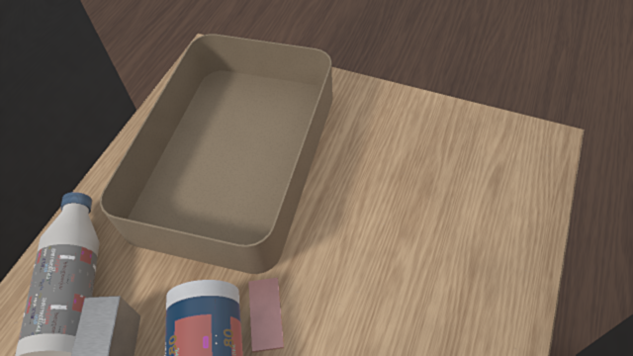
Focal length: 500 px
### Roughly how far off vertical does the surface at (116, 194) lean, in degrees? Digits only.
0

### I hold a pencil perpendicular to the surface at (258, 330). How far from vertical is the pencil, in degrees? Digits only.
0

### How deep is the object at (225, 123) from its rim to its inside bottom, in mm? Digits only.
63

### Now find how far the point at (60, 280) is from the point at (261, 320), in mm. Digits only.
194

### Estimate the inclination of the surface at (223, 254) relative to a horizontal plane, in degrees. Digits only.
90

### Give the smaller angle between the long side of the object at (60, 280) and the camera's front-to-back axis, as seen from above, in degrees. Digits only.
3

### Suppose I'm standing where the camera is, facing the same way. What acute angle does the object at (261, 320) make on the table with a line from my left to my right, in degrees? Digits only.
83

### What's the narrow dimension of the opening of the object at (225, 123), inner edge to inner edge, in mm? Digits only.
183

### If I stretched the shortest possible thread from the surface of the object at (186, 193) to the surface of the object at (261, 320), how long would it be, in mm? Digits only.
9

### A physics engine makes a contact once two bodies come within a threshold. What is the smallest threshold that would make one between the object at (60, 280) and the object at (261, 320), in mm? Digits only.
155

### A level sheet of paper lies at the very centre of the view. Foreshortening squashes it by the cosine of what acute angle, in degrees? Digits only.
34

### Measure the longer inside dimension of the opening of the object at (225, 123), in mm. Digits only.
276

